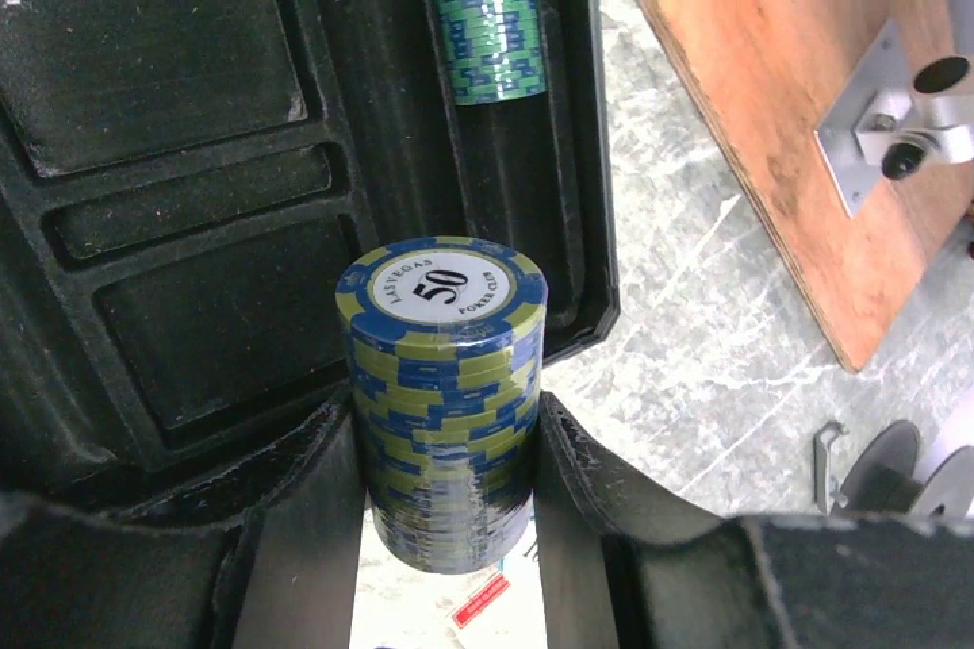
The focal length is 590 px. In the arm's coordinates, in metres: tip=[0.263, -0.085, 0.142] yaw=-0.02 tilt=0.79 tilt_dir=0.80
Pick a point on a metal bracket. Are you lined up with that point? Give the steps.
Metal bracket: pixel (881, 73)
Going straight down, the gripper lands at: (300, 287)
Gap right in the picture ≈ 0.413 m
Gap up in the picture ≈ 0.102 m
Picture right, in the arm's axes = (cos(yaw), sin(yaw)) = (cos(-0.02), sin(-0.02)) = (1.000, -0.020)
Picture up, in the arm's axes = (-sin(yaw), cos(yaw)) = (0.020, 1.000)
Move = gap right * picture right + gap up * picture up = 0.413 * (1.000, -0.020) + 0.102 * (0.020, 1.000) = (0.415, 0.094) m
Target = tip + move = (0.263, -0.085) + (0.415, 0.094) = (0.678, 0.009) m
Length of the move = sqrt(0.415^2 + 0.094^2) = 0.426 m
Lined up (within 0.02 m)? 0.426 >= 0.02, so no
